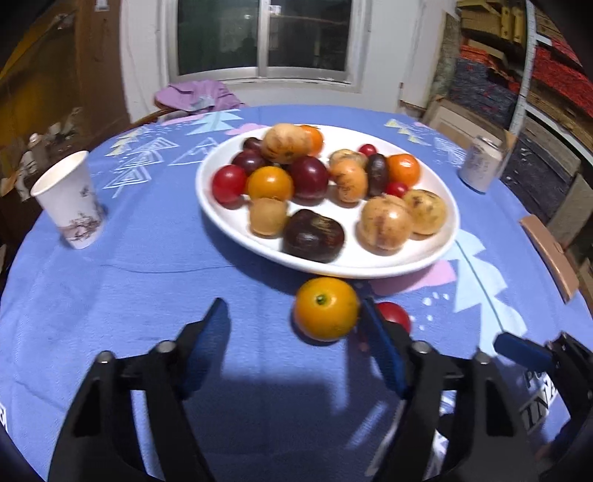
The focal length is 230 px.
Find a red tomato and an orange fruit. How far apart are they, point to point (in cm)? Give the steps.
Red tomato: at (394, 312), depth ≈ 11.7 cm
Orange fruit: at (325, 309), depth ≈ 10.9 cm
Gap in the image plane ≈ 4.2 cm
Depth gap = 11.7 − 10.9 = 0.8 cm
Straight-line distance = √(gap in the image plane² + depth gap²) = √(4.2² + 0.8²) = 4.3 cm
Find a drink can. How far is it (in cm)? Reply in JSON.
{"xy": [480, 163], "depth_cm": 25.8}
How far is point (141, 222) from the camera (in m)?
0.191
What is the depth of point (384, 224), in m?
0.148
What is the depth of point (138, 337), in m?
0.117
